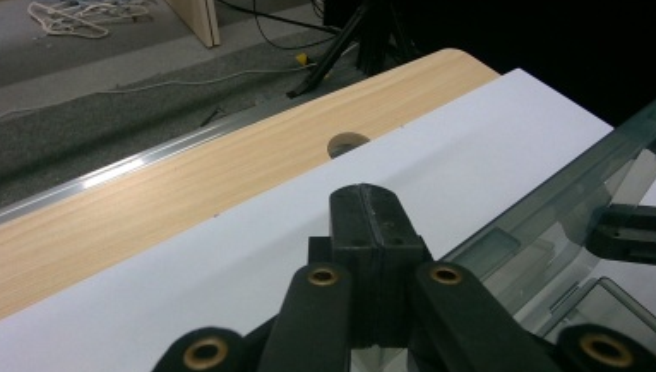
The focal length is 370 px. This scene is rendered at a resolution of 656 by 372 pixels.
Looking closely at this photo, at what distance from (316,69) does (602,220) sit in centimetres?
123.5

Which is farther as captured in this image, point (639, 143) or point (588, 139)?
point (588, 139)

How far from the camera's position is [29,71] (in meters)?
1.427

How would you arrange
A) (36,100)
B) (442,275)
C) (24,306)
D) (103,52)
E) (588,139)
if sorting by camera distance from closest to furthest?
(442,275) → (24,306) → (588,139) → (36,100) → (103,52)

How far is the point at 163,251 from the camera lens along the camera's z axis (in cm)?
27.3

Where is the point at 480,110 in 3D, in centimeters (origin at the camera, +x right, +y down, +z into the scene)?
(16.3, -8.1, 39.6)

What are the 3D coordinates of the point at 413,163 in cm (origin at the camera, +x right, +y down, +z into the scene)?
(7.9, -2.1, 34.4)

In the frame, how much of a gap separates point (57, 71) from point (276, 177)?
154.7 cm

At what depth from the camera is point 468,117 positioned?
1.276ft

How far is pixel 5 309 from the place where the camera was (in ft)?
0.849

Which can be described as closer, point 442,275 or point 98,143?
point 442,275

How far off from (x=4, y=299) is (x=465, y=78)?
50.1 cm

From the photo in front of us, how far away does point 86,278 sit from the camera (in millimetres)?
277

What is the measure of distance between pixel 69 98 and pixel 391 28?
3.900 feet

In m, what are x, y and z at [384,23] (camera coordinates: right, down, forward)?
(0.193, -0.557, 1.271)

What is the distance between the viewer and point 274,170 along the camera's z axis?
355mm

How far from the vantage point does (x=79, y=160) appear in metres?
1.182

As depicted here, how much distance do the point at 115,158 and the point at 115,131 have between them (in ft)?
0.433

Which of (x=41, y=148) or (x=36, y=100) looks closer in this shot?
(x=41, y=148)

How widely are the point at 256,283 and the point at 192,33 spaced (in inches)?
66.13

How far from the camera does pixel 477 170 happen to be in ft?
1.130

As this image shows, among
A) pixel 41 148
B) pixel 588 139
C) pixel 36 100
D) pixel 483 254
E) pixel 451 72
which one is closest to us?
pixel 483 254

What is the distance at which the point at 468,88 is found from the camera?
453 millimetres
